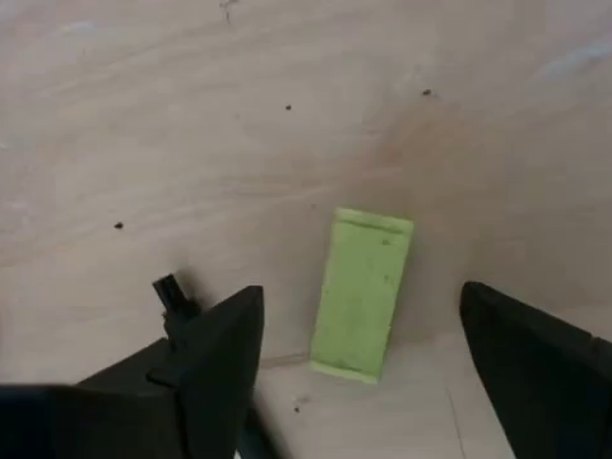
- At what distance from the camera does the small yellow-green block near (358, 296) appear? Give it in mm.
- 110 mm
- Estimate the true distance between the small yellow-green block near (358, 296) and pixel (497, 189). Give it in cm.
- 4.4 cm
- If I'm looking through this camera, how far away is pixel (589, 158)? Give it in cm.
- 9.2 cm
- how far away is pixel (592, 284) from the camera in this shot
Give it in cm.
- 9.9 cm
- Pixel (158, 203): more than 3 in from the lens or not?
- yes
